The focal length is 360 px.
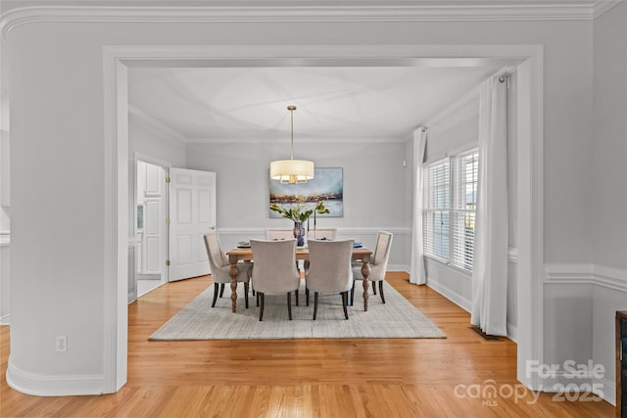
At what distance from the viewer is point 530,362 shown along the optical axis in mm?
2426

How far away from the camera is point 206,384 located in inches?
98.3

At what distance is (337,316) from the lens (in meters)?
3.94

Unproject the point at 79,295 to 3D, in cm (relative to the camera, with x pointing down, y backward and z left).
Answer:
(57, -237, 154)

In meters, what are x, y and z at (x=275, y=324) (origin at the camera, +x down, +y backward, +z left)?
(1.19, -3.71, 0.39)

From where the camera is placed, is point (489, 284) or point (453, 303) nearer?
point (489, 284)

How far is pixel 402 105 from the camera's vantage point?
4.61 meters

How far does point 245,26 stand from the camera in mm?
2406

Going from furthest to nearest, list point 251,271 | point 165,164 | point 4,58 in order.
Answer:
1. point 165,164
2. point 251,271
3. point 4,58

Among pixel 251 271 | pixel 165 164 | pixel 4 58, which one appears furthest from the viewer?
pixel 165 164

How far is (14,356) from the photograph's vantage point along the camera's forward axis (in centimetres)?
246

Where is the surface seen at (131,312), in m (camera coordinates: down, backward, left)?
(1.21, -4.18, 2.12)

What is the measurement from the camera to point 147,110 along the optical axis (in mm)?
4797

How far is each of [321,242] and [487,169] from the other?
180 cm

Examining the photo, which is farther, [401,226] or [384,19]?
[401,226]

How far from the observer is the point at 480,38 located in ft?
7.90

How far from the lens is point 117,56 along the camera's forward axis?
237cm

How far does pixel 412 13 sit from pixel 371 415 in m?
2.55

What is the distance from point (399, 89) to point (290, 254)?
2185 mm

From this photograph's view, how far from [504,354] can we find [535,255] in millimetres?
1085

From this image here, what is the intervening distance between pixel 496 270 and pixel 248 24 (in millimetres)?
3022

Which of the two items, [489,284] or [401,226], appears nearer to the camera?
[489,284]

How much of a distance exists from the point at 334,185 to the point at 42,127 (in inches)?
192
